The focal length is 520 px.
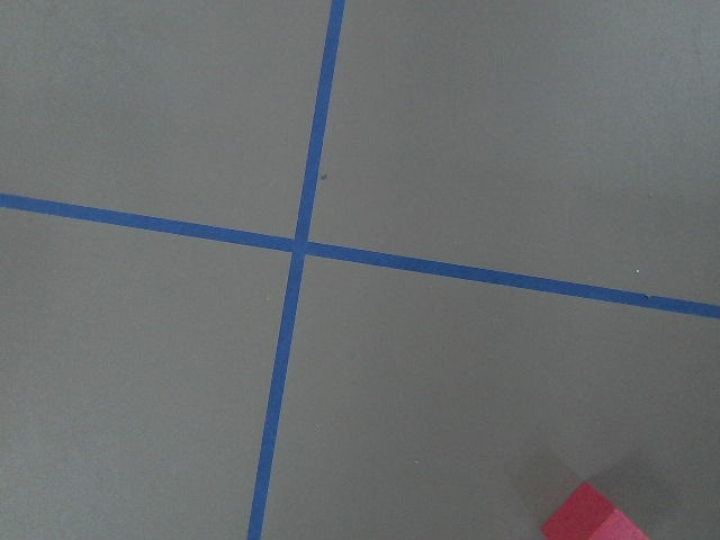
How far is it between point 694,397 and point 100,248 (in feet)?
1.537

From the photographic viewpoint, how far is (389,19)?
401 mm

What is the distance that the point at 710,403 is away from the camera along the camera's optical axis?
40.2 centimetres

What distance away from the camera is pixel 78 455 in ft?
1.280

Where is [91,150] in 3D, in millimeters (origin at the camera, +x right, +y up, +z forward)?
(-203, 92, 394)

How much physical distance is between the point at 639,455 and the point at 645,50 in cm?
31.4

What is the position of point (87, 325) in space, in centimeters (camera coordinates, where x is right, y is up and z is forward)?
(-20.5, -4.0, 39.2)

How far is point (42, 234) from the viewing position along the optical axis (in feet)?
1.287

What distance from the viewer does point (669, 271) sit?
1.323 ft

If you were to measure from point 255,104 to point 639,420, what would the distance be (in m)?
0.381

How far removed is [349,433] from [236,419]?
85 millimetres

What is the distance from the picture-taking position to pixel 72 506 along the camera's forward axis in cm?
38.9

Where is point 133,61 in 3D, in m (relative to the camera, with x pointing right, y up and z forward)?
(-0.172, 0.160, 0.396)

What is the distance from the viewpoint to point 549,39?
1.325 ft

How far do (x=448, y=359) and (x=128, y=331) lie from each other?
24.2 cm

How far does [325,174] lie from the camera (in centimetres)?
39.8

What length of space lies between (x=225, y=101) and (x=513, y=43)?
22.6 centimetres

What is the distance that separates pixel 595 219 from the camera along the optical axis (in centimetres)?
40.2
